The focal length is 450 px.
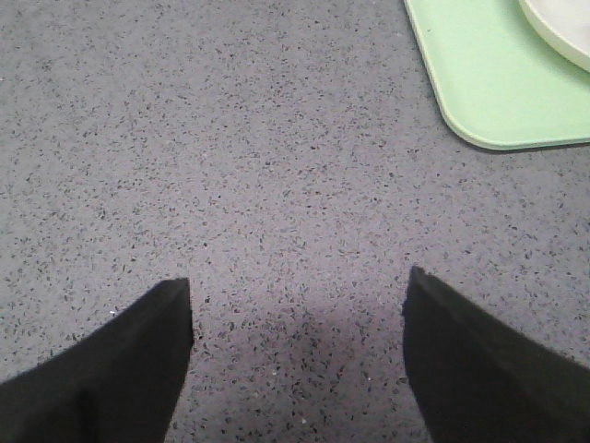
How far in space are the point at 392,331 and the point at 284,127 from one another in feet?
0.478

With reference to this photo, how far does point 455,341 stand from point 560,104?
282 millimetres

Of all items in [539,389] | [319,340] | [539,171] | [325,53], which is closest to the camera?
[539,389]

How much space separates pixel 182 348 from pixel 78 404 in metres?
0.042

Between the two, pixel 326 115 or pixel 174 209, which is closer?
pixel 174 209

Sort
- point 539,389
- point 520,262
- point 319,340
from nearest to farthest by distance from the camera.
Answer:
1. point 539,389
2. point 319,340
3. point 520,262

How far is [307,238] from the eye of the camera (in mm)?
263

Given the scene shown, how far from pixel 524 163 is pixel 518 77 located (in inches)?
2.83

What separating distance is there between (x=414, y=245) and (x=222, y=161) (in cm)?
12.9

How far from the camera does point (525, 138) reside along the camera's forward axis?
0.285m

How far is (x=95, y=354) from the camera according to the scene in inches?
3.01

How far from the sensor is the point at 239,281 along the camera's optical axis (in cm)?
25.1

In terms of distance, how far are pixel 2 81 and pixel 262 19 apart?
7.59 inches

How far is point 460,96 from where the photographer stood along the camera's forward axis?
314 millimetres

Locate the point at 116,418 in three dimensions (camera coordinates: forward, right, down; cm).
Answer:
(7.5, -3.0, 3.6)

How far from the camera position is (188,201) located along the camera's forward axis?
0.275 m

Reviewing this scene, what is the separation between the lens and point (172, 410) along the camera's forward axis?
10.2cm

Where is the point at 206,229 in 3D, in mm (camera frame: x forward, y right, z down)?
(266, -52, 17)

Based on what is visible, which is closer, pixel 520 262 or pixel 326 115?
pixel 520 262

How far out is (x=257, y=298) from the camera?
0.246 metres

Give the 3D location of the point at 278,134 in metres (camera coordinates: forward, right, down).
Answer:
(0.299, -0.011, -0.044)

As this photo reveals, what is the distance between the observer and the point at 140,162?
0.288 metres
